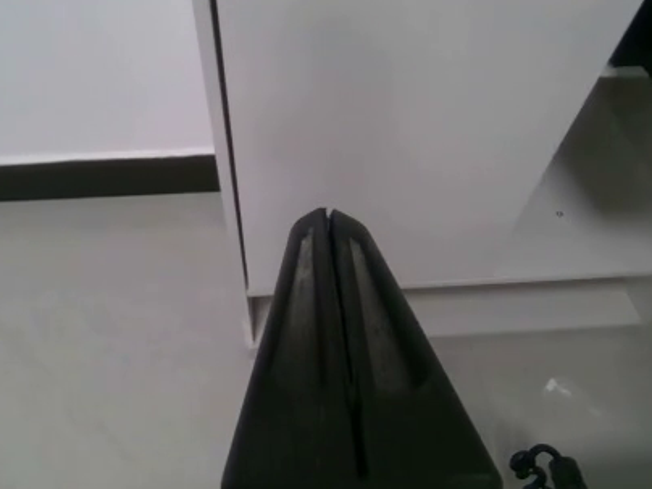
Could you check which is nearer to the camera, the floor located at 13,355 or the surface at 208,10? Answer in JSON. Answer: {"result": "surface at 208,10"}
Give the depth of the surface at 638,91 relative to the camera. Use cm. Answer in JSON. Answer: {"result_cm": 71}
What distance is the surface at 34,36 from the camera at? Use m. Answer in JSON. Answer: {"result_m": 0.61}
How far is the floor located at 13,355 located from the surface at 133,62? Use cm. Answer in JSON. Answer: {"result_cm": 42}
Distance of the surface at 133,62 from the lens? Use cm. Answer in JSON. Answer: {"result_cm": 65}
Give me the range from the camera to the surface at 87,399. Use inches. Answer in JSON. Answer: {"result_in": 25}
